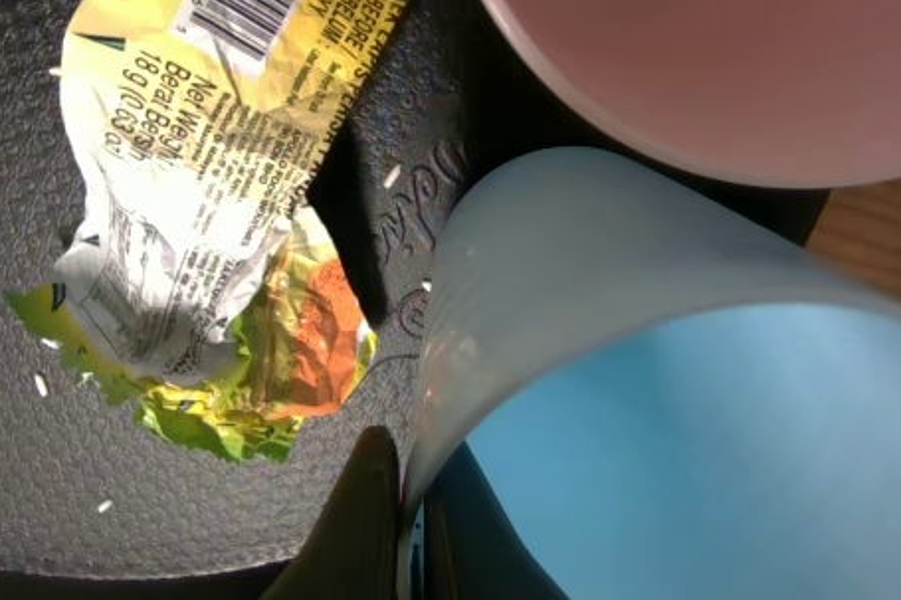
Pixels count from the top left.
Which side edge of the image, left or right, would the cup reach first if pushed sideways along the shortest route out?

right

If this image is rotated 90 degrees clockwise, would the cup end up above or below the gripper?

below

